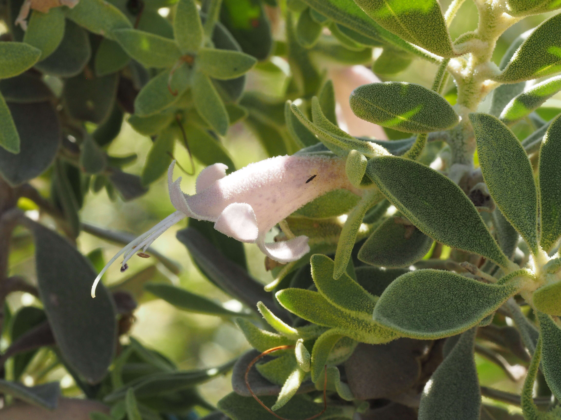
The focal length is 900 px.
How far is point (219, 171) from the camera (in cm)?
14.7
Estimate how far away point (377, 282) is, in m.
0.159
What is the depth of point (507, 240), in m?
0.159
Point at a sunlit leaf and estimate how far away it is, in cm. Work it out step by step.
Position in the image: (437, 303)
Endpoints: (375, 309), (517, 290)
Size in pixels = √((517 − 375)² + (309 − 290)²) = 143 px
Actual size ≈ 2.0 cm
Distance = focal length × actual size / size in pixels = 900 × 2.0 / 143 = 12.6 cm
